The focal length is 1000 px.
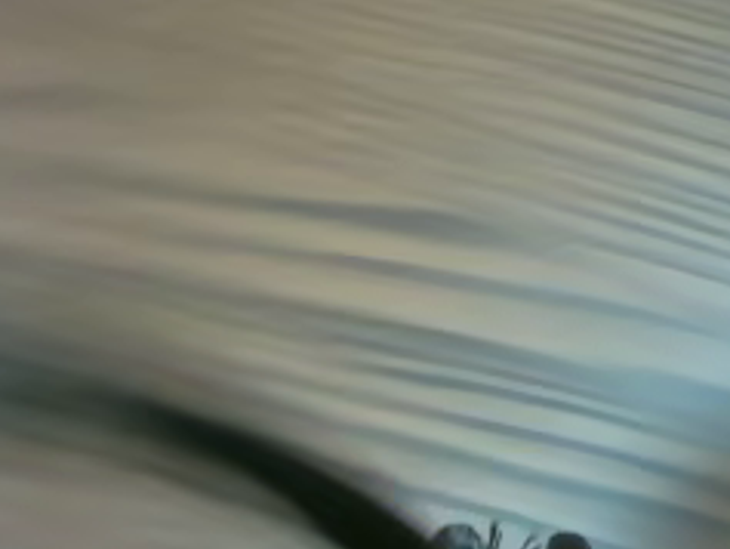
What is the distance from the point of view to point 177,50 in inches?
10.12

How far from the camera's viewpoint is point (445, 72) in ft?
0.748

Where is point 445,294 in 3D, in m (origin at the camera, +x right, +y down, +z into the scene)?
(0.018, 0.004, 0.214)

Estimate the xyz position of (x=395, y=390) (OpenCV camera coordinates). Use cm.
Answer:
(0.7, 2.4, 21.2)

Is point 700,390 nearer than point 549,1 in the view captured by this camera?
Yes

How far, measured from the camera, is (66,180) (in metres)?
0.258

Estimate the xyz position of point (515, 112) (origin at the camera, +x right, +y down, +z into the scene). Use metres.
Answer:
(0.034, -0.036, 0.219)

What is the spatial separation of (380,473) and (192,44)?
11.8cm

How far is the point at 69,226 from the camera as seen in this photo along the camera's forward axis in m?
0.254

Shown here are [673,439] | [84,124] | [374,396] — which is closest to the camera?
[673,439]

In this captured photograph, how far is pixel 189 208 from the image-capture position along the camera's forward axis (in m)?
0.243

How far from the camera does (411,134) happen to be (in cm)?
22.7

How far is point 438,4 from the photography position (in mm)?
234

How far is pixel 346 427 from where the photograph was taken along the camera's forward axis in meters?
0.214

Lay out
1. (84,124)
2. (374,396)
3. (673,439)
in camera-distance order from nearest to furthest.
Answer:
(673,439) → (374,396) → (84,124)

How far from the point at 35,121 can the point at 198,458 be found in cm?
10.0

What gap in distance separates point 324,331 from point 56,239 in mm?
75

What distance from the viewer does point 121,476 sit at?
0.230 m

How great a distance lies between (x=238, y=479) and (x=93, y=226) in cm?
7.3

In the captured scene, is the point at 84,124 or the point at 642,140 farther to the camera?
the point at 84,124

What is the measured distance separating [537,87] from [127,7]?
113 mm

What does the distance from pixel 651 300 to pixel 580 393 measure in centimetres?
2.3
